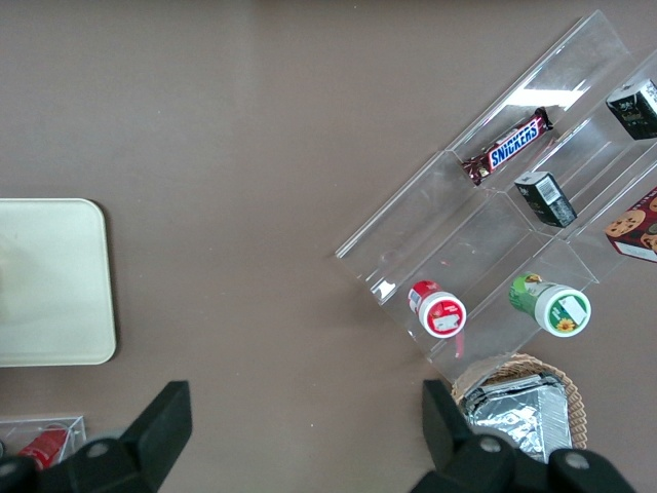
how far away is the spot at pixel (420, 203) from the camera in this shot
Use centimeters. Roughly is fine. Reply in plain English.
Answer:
In this image, the depth of the spot at pixel (420, 203) is roughly 61 cm.
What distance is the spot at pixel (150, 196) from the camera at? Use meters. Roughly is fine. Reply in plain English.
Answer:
From where the picture was taken, the spot at pixel (150, 196) is about 0.61 m away.
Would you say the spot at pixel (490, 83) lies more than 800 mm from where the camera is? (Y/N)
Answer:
N.
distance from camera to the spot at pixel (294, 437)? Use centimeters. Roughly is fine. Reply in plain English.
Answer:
In this image, the depth of the spot at pixel (294, 437) is roughly 67 cm.
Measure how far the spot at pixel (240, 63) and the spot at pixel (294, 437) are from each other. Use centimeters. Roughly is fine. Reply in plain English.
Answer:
Straight-line distance, the spot at pixel (240, 63) to the spot at pixel (294, 437): 59 cm.
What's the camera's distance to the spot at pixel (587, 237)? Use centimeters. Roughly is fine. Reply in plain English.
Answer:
The range from the camera to the spot at pixel (587, 237) is 59 cm.
